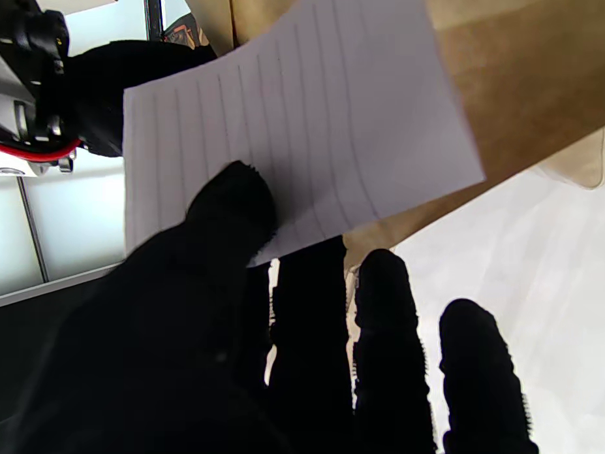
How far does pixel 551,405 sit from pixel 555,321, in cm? Around 11.2 cm
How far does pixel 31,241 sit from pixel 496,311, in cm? Around 349.5 cm
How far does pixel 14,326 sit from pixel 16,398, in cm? Around 56.1 cm
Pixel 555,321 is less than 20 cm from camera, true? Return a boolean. False
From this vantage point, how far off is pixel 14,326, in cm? Around 286.8 cm
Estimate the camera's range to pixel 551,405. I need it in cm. Around 43.0 cm
